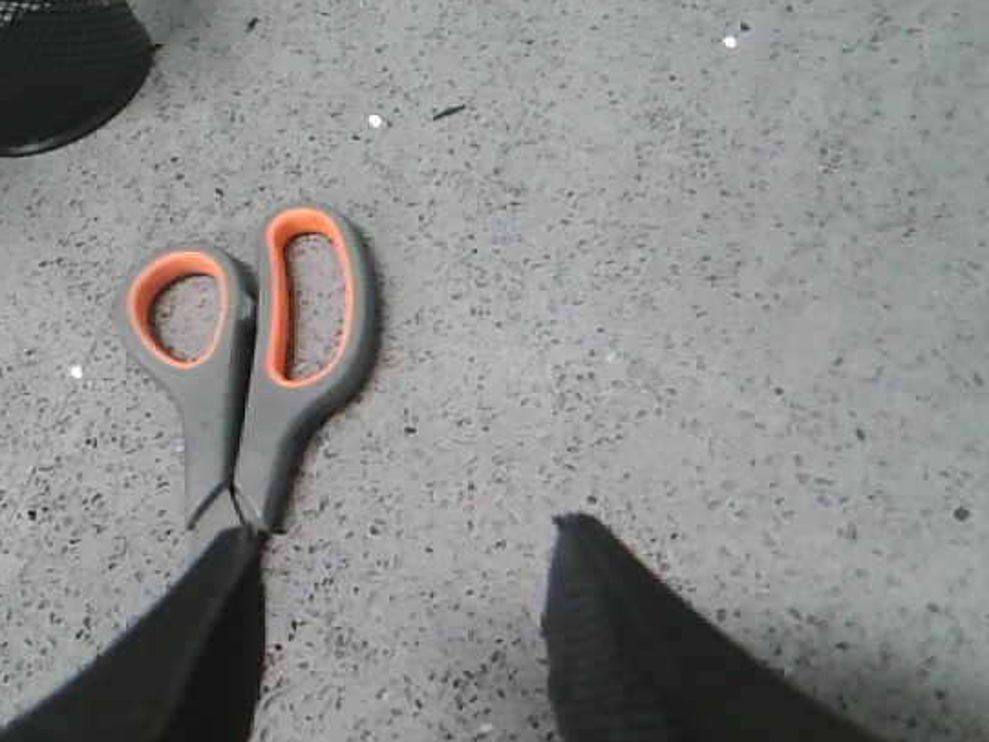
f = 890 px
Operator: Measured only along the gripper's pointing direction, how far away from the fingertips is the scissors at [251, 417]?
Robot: Around 12.4 cm forward.
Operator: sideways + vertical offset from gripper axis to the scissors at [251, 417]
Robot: It's 4.3 cm to the left and 3.4 cm down in the gripper's frame.
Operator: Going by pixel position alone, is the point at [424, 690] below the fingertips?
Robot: Yes.
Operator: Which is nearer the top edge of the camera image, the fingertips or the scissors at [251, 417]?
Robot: The scissors at [251, 417] is nearer the top of the camera image than the fingertips.
